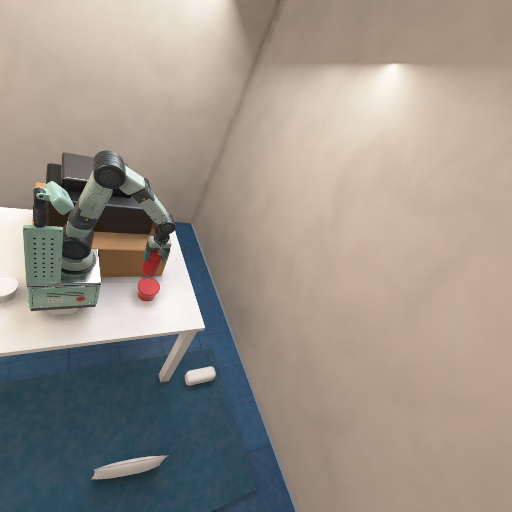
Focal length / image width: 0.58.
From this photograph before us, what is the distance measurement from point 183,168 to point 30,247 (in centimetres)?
200.9

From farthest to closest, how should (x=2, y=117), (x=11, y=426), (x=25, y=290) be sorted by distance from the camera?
1. (x=2, y=117)
2. (x=11, y=426)
3. (x=25, y=290)

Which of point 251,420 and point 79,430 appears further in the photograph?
point 251,420

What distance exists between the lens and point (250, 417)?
7.215ft

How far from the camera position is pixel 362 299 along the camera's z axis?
5.079 ft

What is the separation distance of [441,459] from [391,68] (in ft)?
5.667

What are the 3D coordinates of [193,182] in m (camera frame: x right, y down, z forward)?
(-0.627, -0.738, 3.041)

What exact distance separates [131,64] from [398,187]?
197.0 centimetres

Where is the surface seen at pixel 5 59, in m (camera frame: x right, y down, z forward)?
(-1.535, -1.204, 1.856)

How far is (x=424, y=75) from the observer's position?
1.307 m

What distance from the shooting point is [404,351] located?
1.360 m

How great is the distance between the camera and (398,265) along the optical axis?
4.561 ft

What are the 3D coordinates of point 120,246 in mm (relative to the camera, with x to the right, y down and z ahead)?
(-685, -48, 1531)

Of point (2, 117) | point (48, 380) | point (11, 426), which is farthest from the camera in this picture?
point (2, 117)

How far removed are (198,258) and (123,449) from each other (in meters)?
1.753

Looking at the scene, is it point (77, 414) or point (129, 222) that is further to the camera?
point (77, 414)

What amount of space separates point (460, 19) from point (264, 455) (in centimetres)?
255.9

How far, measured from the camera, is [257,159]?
2373 millimetres

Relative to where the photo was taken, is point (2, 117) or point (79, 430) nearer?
point (79, 430)

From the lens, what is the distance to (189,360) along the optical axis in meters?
2.278

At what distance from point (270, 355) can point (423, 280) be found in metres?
1.244

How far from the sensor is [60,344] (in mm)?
1305

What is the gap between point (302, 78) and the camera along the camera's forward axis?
1.955 meters
